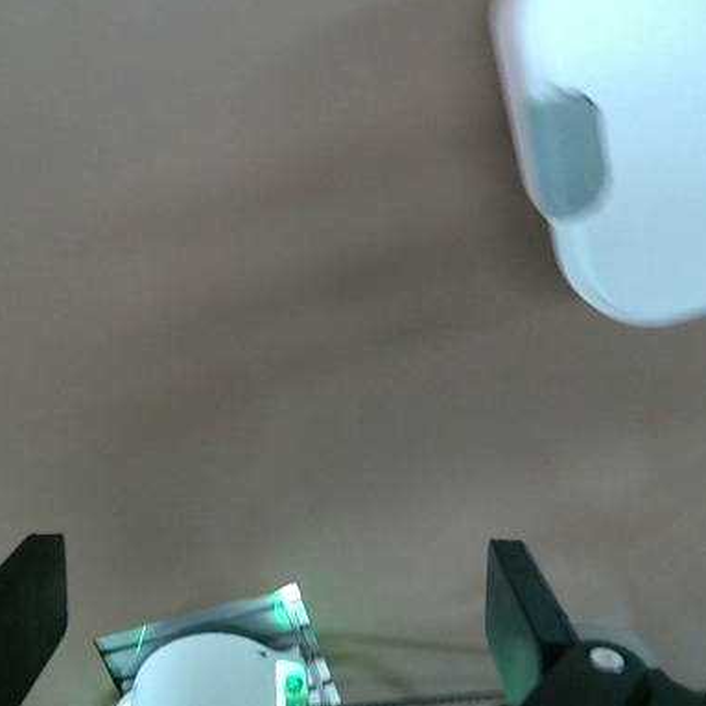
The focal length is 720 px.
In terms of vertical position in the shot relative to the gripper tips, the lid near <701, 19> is further up.
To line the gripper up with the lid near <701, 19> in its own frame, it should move 198 mm right and 177 mm up.
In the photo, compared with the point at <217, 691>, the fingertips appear higher.
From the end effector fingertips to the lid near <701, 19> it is 336 mm.
